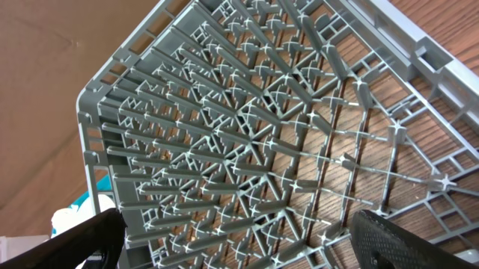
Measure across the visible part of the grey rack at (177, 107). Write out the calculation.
Physical span ≈ 56.5 cm
Edge pixels: (80, 134), (461, 134)
Span in pixels = 461 - 80 = 381 px
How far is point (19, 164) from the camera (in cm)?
69.8
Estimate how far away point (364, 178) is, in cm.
28.1
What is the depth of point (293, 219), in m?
0.311
